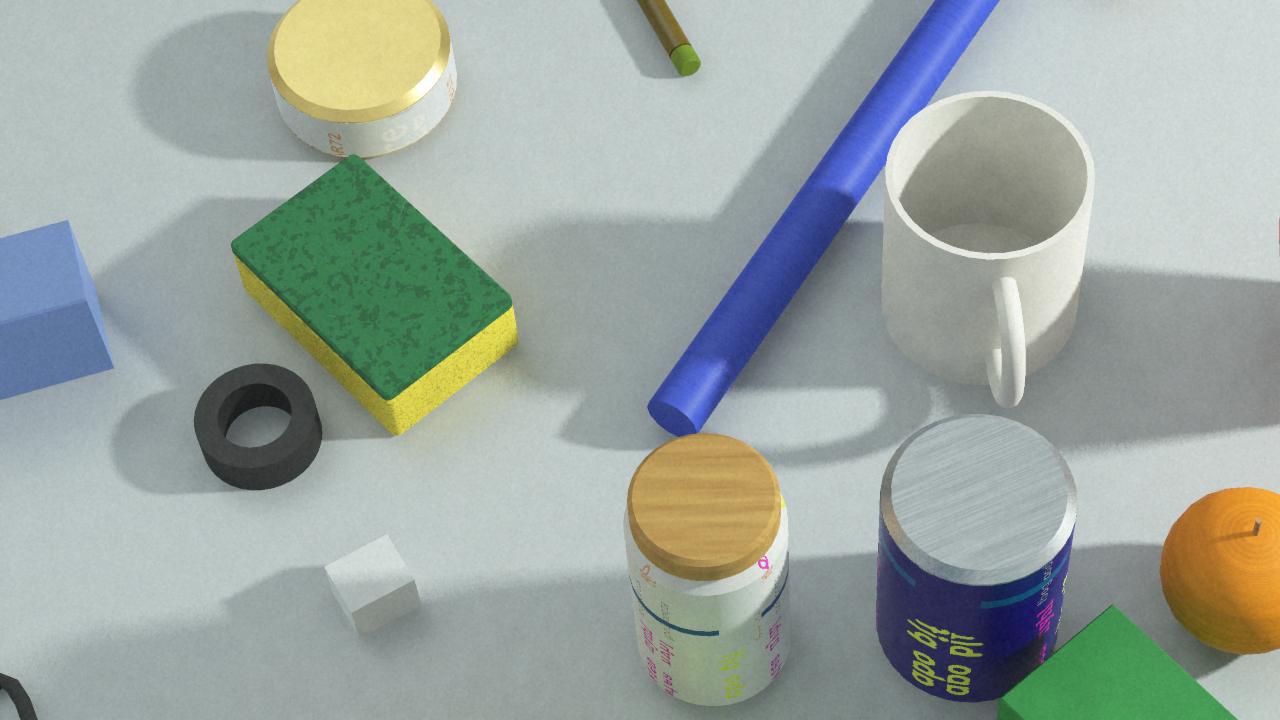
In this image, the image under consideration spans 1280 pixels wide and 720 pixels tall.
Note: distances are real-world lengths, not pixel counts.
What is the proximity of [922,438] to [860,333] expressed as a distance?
0.163 metres

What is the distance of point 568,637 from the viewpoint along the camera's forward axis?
44.59 inches

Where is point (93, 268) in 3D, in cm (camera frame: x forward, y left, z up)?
(124.6, 24.8, 4.1)

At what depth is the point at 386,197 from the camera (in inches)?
47.77

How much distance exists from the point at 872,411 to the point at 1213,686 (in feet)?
0.614

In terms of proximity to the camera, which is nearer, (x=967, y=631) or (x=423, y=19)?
(x=967, y=631)

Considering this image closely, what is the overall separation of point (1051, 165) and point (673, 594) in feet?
0.896

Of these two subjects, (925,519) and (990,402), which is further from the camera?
(990,402)

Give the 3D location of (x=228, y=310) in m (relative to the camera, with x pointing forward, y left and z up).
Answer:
(1.230, 0.184, 0.022)

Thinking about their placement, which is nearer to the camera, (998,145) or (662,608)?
(662,608)

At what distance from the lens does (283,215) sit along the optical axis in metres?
1.211

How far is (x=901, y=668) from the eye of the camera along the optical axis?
1104 mm

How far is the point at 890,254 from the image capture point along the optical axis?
1.155 meters

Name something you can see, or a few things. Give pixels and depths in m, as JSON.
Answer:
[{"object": "can", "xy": [362, 73], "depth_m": 1.253}, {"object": "mug", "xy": [985, 203], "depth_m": 1.214}]

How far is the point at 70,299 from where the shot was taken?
46.04 inches

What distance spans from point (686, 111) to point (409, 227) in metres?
0.153

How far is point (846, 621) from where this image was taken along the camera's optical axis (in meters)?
1.129

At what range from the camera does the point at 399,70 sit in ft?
4.110
